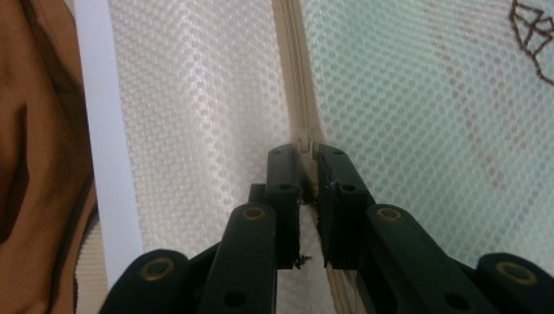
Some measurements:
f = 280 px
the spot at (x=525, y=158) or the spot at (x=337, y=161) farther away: the spot at (x=525, y=158)
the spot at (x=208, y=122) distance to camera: 12 centimeters
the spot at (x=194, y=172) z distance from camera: 13 centimeters
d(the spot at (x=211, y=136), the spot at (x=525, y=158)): 14 centimeters
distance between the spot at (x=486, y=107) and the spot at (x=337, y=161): 9 centimeters
